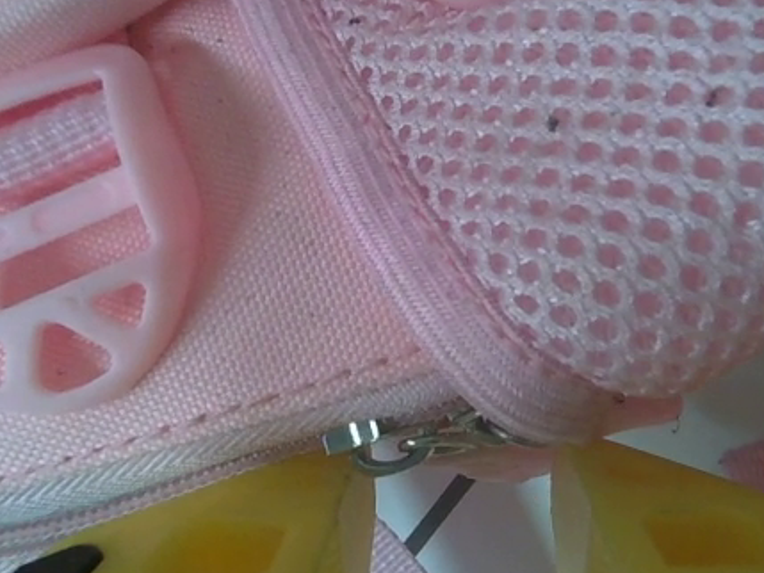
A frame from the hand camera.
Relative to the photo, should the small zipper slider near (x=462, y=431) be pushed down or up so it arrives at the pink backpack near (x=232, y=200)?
Up.
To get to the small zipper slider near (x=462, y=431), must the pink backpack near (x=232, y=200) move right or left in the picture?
Right.
